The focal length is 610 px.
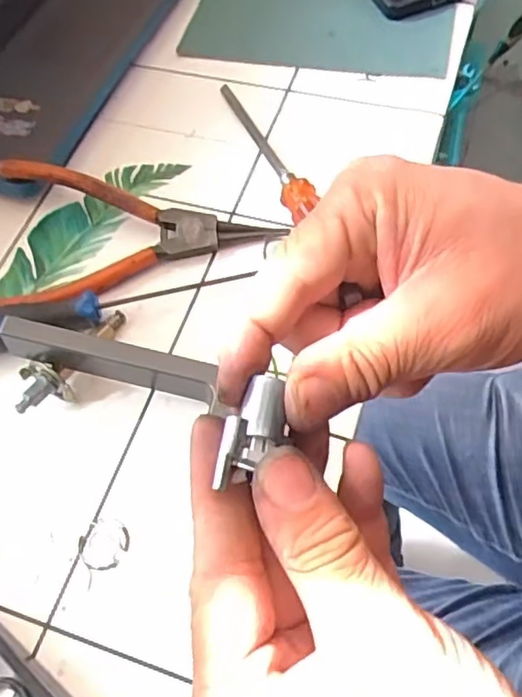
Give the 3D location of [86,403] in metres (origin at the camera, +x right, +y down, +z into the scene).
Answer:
(-0.089, 0.028, 0.310)

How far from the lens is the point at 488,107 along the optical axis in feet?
4.606

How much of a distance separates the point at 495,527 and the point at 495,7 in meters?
1.172

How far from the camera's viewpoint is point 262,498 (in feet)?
0.505

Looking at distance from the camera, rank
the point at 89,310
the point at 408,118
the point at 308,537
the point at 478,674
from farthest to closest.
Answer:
1. the point at 408,118
2. the point at 89,310
3. the point at 308,537
4. the point at 478,674

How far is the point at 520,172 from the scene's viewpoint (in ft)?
4.775

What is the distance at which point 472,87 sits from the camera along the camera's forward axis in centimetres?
114.7

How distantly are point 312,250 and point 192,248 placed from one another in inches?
6.91

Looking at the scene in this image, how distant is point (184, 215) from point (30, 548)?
191 mm

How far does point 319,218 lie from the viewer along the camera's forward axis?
0.182 m

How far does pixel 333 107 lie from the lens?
415 mm

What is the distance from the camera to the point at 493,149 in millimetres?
1444

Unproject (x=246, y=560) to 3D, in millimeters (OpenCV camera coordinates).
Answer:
(-4, 54, 154)

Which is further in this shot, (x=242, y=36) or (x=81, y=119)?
(x=242, y=36)

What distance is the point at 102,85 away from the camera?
0.420 metres

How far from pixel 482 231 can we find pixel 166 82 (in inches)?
12.73

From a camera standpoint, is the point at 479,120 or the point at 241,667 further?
the point at 479,120

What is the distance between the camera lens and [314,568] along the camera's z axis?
0.478ft

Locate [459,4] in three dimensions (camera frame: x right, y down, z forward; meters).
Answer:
(0.143, -0.249, 0.450)

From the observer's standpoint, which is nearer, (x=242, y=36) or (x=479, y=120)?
(x=242, y=36)

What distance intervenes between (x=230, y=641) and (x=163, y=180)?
300 millimetres

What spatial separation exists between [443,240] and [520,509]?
359 millimetres

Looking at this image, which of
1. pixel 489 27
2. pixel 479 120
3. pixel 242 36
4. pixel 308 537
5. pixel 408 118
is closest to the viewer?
pixel 308 537
